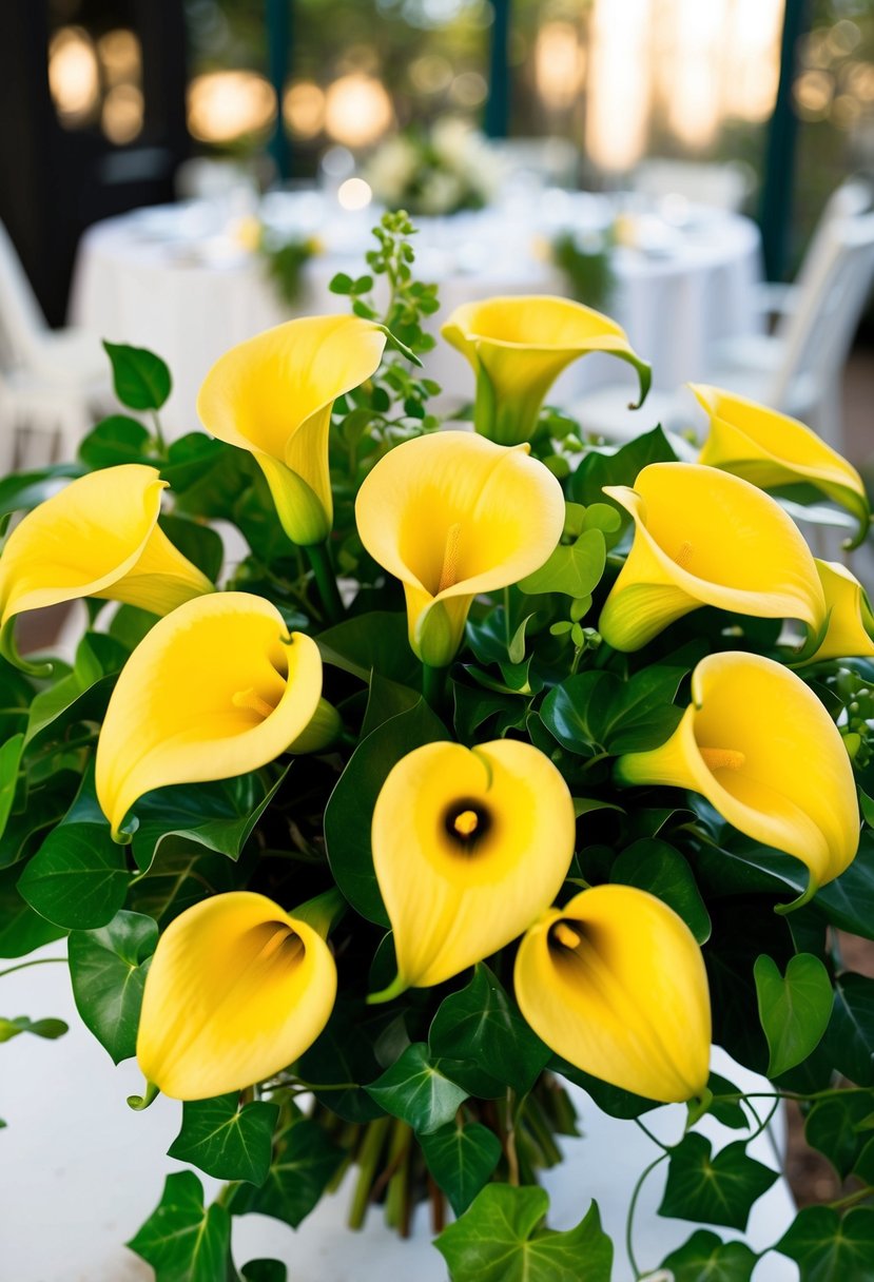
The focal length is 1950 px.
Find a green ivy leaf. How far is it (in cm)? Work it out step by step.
Location: (363, 801)
Opposite edges: (343, 891), (420, 699)
Span in the image = sqrt((420 - 343)^2 + (891 - 699)^2) = 207 px
Physical span: about 8.0 cm
Depth = focal length * physical span / span in the image = 1950 * 8.0 / 207 = 75.4 cm
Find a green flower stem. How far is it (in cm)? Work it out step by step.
Location: (368, 1168)
Opposite edges: (352, 1227), (380, 1118)
Span in the image = sqrt((380 - 352)^2 + (1227 - 1118)^2) = 113 px
Physical span: about 5.0 cm
Depth = focal length * physical span / span in the image = 1950 * 5.0 / 113 = 86.3 cm
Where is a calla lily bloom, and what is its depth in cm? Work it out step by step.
Location: (467, 852)
Opposite edges: (394, 995), (516, 741)
Span in the image = sqrt((516 - 394)^2 + (995 - 741)^2) = 282 px
Physical span: about 10.3 cm
Depth = focal length * physical span / span in the image = 1950 * 10.3 / 282 = 71.2 cm
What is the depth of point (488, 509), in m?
0.75
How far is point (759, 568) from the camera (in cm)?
75.2
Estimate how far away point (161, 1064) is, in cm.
72.5
